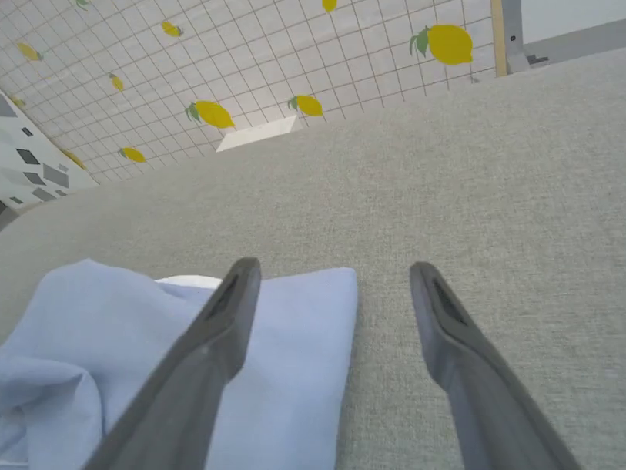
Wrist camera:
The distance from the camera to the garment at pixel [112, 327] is 8.8 inches.
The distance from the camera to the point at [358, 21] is 30.2 inches.
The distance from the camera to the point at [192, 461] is 2.5 inches.
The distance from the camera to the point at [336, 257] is 9.7 inches.
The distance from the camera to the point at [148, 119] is 42.4 inches.
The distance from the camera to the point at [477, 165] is 10.1 inches.
